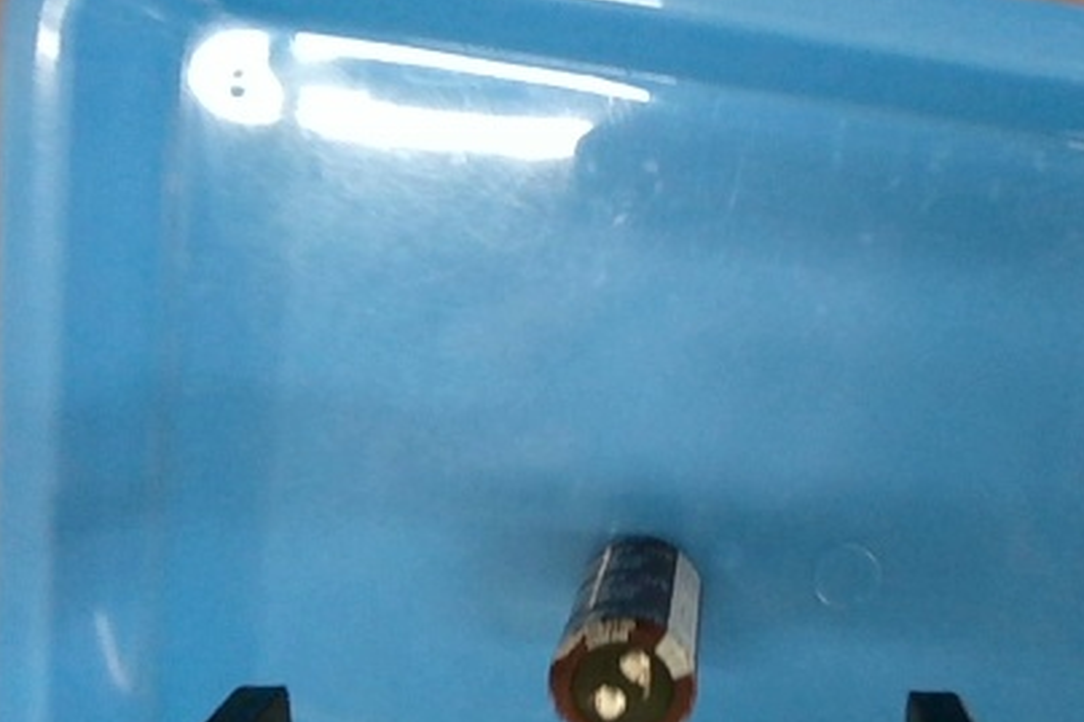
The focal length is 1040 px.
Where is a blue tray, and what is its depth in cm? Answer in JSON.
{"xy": [1039, 350], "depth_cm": 23.8}
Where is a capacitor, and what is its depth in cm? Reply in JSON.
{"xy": [621, 677], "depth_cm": 20.7}
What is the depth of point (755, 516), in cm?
25.1
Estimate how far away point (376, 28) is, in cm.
22.8
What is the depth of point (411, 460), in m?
0.253
